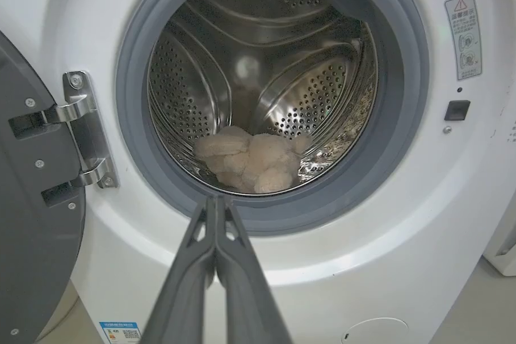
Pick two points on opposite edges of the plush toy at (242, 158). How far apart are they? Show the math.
Physical span ~ 20.7 cm
Edges: (195, 153), (299, 166)
Apparent span = sqrt((299 - 195)**2 + (166 - 153)**2) = 105 px
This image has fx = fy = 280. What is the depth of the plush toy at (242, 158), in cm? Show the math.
Depth = focal length * physical span / apparent span = 280 * 20.7 / 105 = 55.2 cm
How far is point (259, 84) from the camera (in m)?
0.662
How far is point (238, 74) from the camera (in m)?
0.650
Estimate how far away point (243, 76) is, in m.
0.653
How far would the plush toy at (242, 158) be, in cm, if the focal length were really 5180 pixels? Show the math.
Depth = focal length * physical span / apparent span = 5180 * 20.7 / 105 = 1021.2 cm
